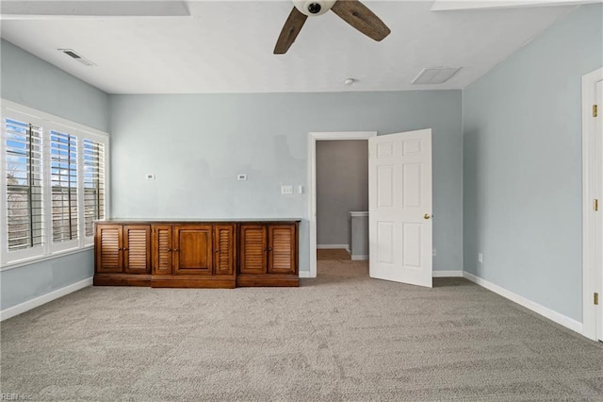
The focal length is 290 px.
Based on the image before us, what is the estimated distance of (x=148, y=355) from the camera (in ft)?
7.07

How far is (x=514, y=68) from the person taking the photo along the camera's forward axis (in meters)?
3.16

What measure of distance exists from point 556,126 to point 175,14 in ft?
11.5

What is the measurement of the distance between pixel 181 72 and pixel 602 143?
420 cm

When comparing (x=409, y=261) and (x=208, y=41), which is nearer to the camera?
(x=208, y=41)

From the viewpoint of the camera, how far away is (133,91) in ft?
13.8

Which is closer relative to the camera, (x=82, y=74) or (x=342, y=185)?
(x=82, y=74)

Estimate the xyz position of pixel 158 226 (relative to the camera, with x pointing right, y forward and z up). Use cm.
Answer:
(-187, 380, -34)

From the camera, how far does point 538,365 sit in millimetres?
2006

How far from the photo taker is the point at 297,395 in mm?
1711

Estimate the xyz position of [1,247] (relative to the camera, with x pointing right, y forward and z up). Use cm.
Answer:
(-286, 277, -44)

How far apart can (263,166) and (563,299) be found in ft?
12.0

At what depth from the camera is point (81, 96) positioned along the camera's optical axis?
3.81 meters

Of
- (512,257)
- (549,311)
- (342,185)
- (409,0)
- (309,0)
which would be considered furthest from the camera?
(342,185)

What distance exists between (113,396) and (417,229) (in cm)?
351

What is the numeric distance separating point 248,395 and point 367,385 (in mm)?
730

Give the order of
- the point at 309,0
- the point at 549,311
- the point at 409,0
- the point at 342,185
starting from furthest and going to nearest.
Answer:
the point at 342,185
the point at 549,311
the point at 409,0
the point at 309,0

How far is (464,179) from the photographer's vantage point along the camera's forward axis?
4230 mm

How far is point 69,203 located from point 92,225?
0.50 metres

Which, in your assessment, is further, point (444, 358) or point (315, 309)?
point (315, 309)

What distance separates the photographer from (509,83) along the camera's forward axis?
3.26m

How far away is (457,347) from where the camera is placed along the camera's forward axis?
2.23m

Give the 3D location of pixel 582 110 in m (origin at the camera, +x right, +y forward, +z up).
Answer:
(2.33, 2.42, 0.75)
